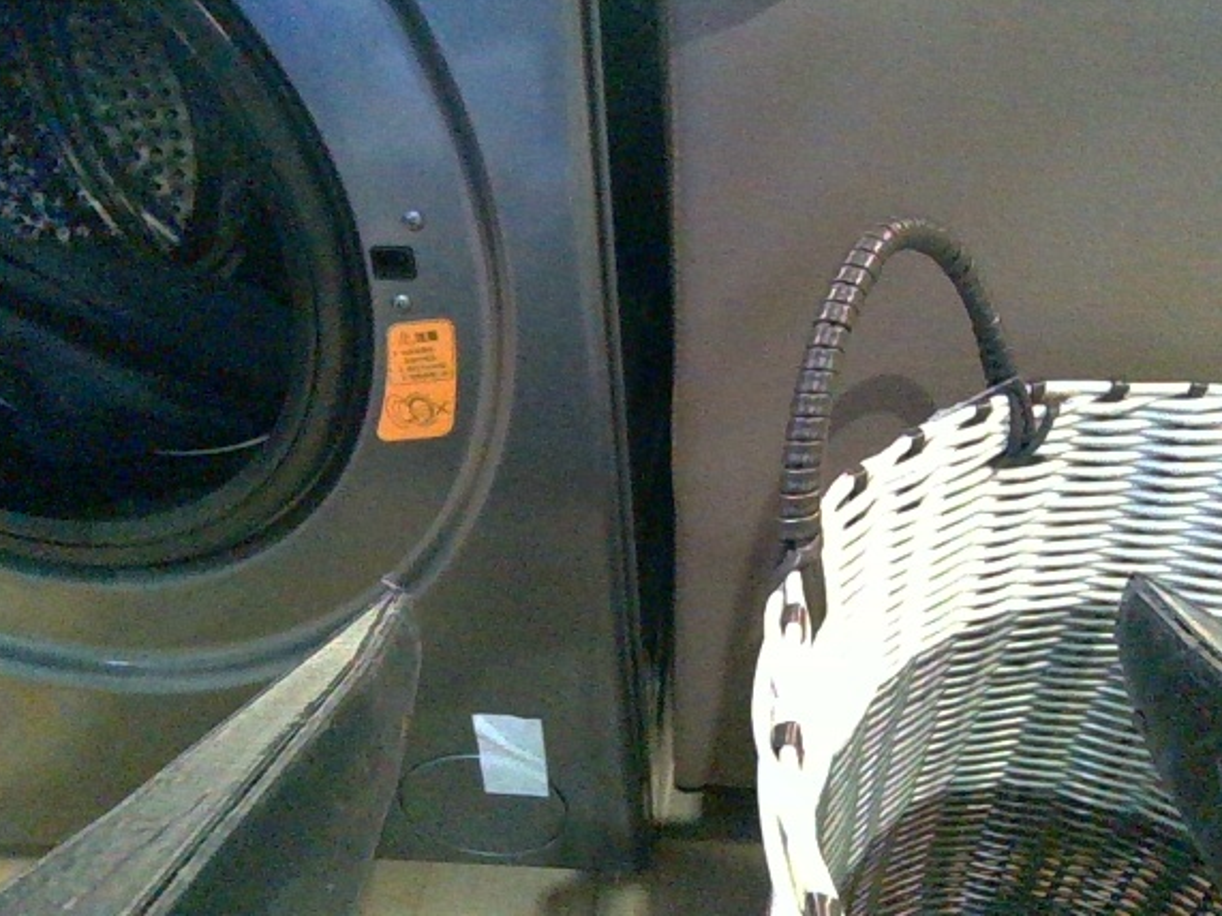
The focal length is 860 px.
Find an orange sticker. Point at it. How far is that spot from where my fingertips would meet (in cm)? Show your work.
Where the fingertips would meet: pixel (743, 603), depth ≈ 10.0 cm
Orange sticker: pixel (416, 379), depth ≈ 38.0 cm
Forward = object depth − fingertip depth = 38.0 − 10.0 = 28.0 cm
Right of the fingertips ≈ -12.4 cm
Down from the fingertips ≈ -3.7 cm
Distance = √(forward² + right² + down²) = √(28.0² + (-12.4)² + (-3.7)²) = 30.8 cm
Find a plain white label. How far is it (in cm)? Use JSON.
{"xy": [508, 754], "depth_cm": 50.0}
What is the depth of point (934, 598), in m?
0.35
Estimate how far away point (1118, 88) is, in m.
0.31
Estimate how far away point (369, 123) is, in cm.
32.5
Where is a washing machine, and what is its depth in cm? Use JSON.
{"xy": [527, 212], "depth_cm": 33.6}
